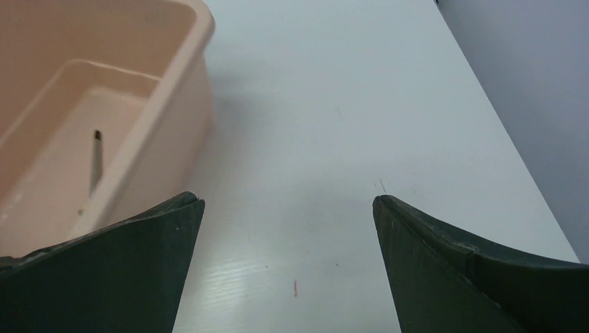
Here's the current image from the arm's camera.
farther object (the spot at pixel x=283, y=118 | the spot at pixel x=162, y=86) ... The spot at pixel x=283, y=118
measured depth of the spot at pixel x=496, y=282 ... 6 cm
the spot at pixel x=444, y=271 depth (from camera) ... 8 cm
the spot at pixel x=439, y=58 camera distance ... 44 cm
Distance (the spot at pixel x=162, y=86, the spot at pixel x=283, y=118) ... 19 cm
